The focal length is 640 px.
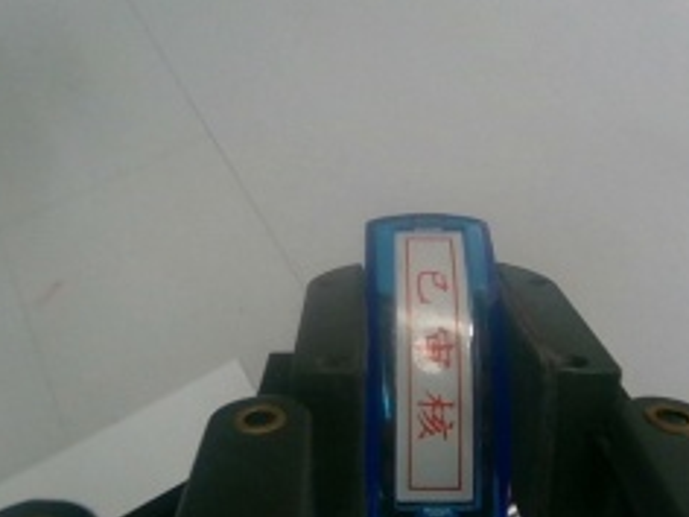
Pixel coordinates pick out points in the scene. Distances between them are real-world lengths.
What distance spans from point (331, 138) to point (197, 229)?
2.63 inches

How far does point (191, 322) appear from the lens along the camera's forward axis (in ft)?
0.743

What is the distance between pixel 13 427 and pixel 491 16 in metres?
0.261

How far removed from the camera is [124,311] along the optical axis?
232 mm

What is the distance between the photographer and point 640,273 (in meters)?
0.221

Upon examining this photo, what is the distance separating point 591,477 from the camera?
0.242 feet

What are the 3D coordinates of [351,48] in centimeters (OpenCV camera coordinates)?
(0.4, -9.6, 29.4)

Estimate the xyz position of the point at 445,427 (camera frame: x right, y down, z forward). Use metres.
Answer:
(0.013, 0.022, 0.080)

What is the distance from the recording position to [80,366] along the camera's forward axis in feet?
0.726

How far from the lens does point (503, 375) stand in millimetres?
84

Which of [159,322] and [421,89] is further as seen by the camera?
[421,89]

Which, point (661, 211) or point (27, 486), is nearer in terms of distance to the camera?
point (27, 486)

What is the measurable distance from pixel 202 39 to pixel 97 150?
0.075 metres

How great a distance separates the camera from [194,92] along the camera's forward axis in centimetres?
28.7

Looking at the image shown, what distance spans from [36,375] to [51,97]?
0.136 m

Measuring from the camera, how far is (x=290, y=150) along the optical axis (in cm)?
26.5

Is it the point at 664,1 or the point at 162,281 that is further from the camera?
the point at 664,1
